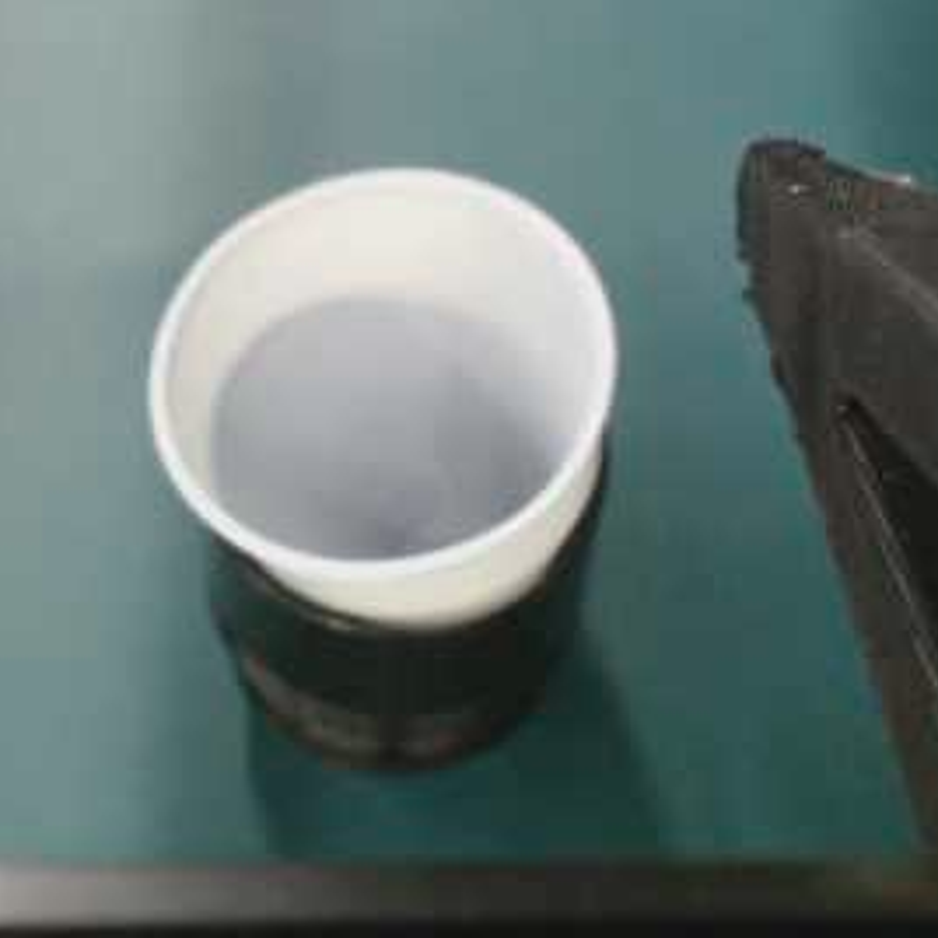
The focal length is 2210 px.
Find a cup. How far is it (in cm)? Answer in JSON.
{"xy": [390, 351], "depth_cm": 41.0}
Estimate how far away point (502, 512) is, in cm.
43.3
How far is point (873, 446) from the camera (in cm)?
10.8
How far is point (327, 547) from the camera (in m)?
0.420
